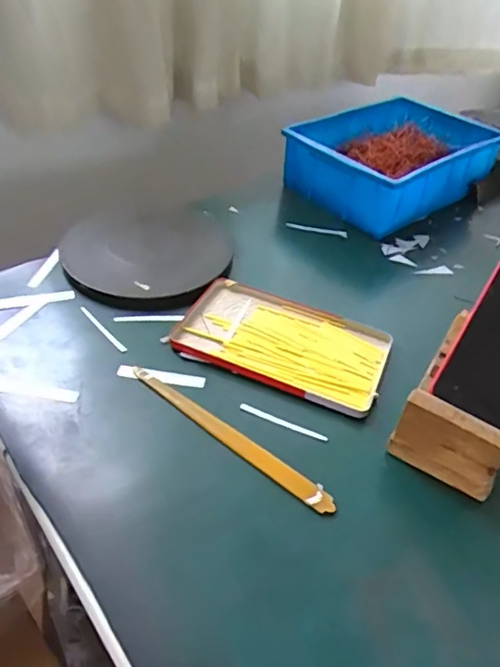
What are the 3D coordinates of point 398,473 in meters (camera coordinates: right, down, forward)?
(0.120, 0.113, 0.425)

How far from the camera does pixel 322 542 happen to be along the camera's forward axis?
1.249 ft

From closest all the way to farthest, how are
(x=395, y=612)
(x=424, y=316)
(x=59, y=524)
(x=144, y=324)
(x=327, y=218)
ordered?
1. (x=395, y=612)
2. (x=59, y=524)
3. (x=144, y=324)
4. (x=424, y=316)
5. (x=327, y=218)

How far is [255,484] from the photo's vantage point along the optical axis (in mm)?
410

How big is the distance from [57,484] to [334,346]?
0.280m

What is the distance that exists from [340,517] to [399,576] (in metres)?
0.057

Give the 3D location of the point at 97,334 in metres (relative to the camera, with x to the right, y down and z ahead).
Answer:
(-0.147, 0.001, 0.508)

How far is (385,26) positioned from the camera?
1.181m

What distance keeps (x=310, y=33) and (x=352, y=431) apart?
980mm

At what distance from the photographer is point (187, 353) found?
500mm

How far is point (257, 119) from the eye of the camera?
1227mm

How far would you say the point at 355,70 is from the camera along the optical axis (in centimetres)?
120.9

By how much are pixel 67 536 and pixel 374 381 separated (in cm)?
29.1

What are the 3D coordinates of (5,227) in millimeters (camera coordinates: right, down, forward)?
(-455, -197, 978)

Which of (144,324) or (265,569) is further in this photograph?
(144,324)

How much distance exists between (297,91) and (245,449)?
3.413 ft

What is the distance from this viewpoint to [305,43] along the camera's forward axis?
44.46 inches

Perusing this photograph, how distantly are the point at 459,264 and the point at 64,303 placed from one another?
1.532ft

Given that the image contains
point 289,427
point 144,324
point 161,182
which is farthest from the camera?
point 161,182

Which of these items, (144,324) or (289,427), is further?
(144,324)

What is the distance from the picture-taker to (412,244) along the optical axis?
68.3cm

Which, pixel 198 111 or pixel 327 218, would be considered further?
pixel 198 111

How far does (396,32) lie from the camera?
3.929 ft
